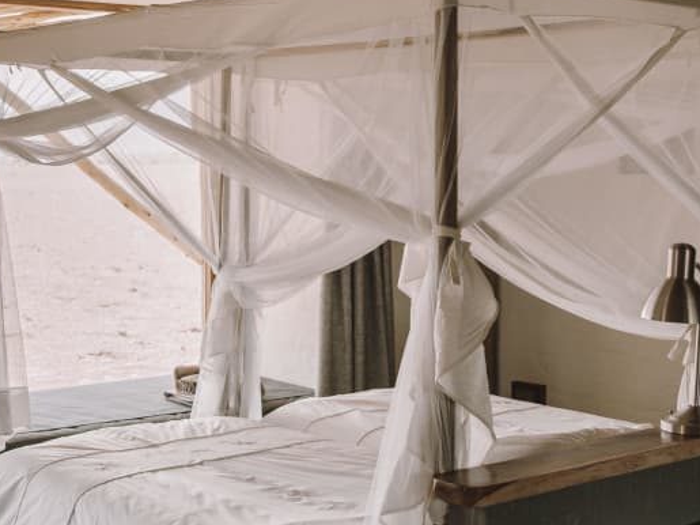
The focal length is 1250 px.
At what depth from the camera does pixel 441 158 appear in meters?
2.62

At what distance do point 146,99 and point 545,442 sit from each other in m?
1.43

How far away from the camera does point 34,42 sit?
3889mm

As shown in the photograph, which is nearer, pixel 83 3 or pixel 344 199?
pixel 344 199

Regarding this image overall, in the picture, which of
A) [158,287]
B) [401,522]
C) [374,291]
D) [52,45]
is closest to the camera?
[401,522]

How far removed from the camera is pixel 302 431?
432cm

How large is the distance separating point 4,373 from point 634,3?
92.6 inches

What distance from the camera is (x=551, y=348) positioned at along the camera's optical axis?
20.9 feet

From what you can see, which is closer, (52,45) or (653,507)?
(653,507)

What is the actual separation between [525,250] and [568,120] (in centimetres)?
42

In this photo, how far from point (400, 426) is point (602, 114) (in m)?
0.87

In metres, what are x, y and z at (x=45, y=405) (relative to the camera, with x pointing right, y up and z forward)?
(-1.35, -0.64, 5.66)

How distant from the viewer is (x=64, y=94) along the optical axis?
154 inches

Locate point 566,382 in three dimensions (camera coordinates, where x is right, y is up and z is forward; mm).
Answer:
(1098, -609, 6343)

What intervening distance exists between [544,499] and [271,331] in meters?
4.35

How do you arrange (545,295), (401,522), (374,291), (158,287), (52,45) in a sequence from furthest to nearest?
(158,287)
(374,291)
(52,45)
(545,295)
(401,522)

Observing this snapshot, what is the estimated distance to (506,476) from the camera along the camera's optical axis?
2.53 m

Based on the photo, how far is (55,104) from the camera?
156 inches

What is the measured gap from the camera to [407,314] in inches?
260

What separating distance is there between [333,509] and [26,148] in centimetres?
154

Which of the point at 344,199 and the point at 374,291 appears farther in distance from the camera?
the point at 374,291

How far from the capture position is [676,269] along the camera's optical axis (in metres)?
2.91

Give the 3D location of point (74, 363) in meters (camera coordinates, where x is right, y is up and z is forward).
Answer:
(-2.26, -0.83, 10.44)
